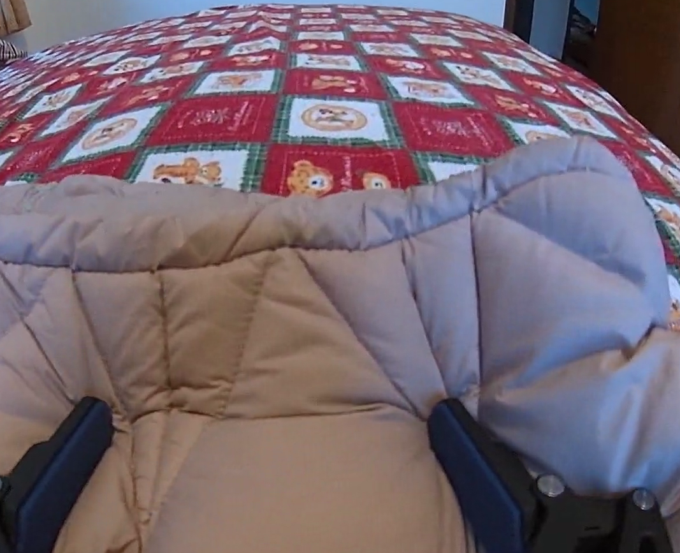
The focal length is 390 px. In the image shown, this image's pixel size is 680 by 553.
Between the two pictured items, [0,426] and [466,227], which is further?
[466,227]

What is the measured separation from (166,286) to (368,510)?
0.264 feet

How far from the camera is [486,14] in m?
1.64

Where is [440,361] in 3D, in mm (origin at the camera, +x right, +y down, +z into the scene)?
(30, 24, 108)

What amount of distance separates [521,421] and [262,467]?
6.6 cm

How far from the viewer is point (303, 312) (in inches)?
4.16

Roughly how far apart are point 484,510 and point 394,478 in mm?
25

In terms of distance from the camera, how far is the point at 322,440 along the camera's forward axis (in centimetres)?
9.4

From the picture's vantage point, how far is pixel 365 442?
0.10 m

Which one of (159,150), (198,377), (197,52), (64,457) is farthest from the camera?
(197,52)

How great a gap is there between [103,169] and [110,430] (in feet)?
0.72

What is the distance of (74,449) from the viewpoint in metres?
0.07

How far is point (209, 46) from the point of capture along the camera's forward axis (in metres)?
0.51

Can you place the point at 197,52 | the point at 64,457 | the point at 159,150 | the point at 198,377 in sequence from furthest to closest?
the point at 197,52 > the point at 159,150 > the point at 198,377 > the point at 64,457

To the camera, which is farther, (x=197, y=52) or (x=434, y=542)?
(x=197, y=52)

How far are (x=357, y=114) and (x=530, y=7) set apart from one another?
384.9cm

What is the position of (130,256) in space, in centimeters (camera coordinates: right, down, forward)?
(-6.0, -0.6, 10.1)

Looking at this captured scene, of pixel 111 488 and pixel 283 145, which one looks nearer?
pixel 111 488

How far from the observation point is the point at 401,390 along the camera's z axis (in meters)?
0.10

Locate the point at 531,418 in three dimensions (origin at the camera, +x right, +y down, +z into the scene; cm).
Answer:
(4.9, 3.4, 8.5)

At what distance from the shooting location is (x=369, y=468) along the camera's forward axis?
89 mm

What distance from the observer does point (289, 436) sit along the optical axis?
9.4 centimetres

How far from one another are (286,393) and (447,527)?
0.06 metres
